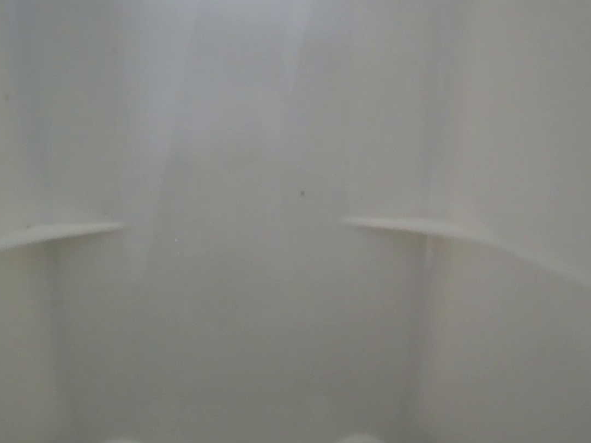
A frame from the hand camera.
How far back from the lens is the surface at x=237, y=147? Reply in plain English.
0.075 m, roughly.

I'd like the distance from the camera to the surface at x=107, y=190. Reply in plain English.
It's about 0.073 m away.

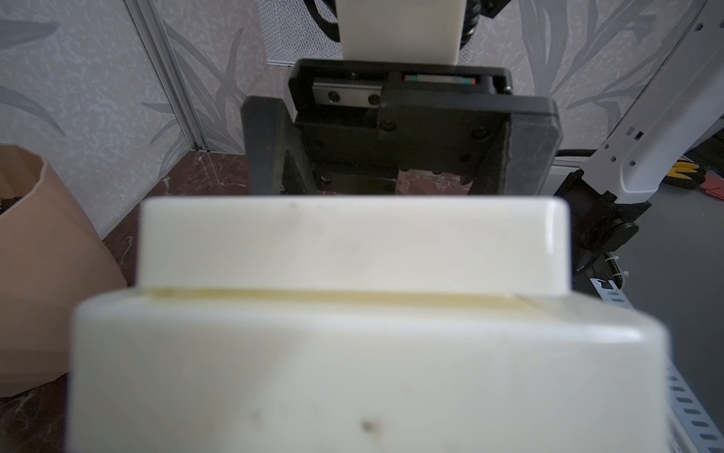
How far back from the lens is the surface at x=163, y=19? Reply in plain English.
0.513 m, roughly.

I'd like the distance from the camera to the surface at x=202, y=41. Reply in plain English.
It's about 0.534 m away.

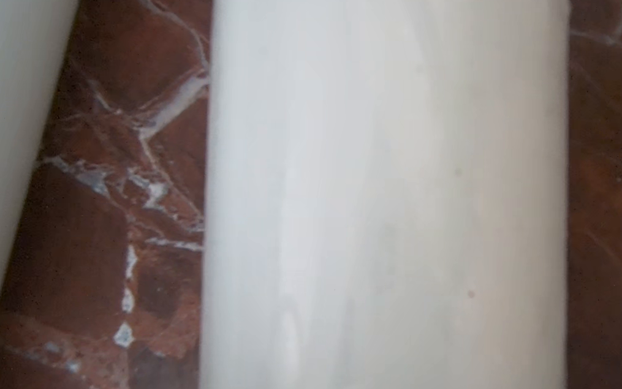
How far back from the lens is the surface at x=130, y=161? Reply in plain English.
0.133 m, roughly.

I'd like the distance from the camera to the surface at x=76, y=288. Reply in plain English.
It's about 0.132 m away.

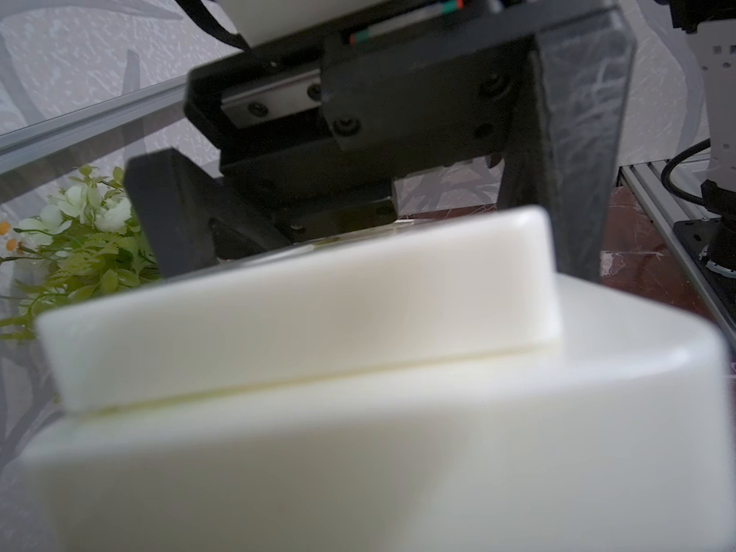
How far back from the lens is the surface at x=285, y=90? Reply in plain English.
0.087 m, roughly.

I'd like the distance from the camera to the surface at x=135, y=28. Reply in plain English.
It's about 0.485 m away.

